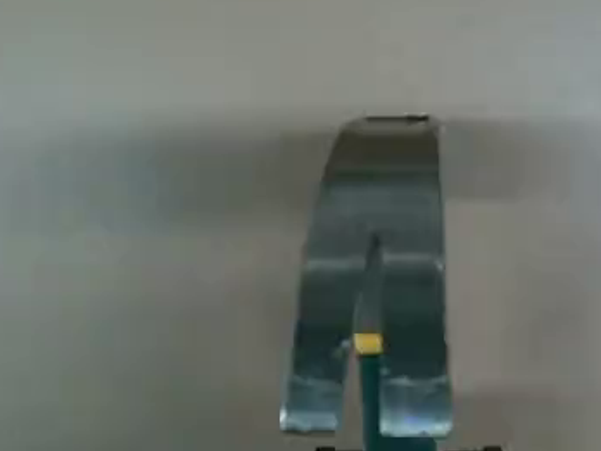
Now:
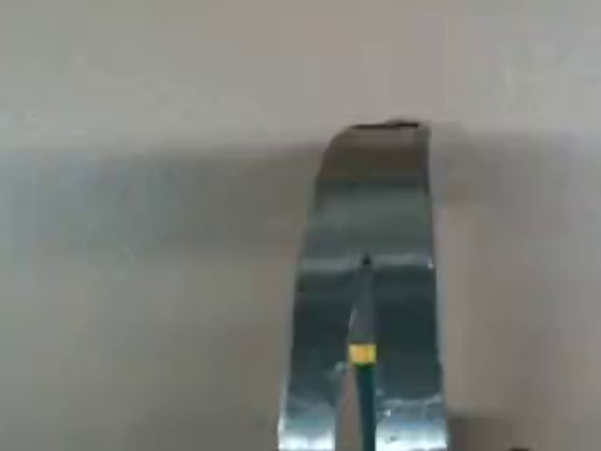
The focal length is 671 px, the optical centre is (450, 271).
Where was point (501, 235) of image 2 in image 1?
[501, 217]
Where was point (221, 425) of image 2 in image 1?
[232, 392]
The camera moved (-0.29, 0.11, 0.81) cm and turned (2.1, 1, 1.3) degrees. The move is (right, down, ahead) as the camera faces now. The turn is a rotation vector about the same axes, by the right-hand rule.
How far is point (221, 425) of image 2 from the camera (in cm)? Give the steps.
Same point in image 1: (232, 392)
Lens distortion: small
With the camera's turn undone = (232, 392) rotated by (-2.1, -1, -1.3) degrees = (220, 423)
Parallax in y = 423 − 425 = -2 px, too small to triangulate
Depth by eye ≈ 19.7 cm
